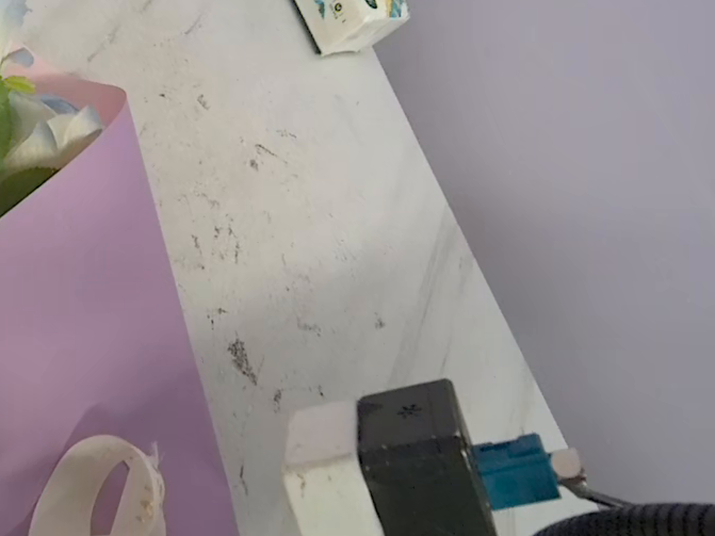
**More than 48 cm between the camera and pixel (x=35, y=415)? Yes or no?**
no

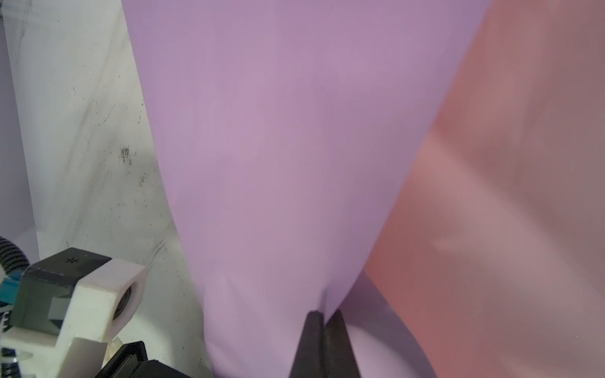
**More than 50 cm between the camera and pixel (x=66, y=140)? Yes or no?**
no

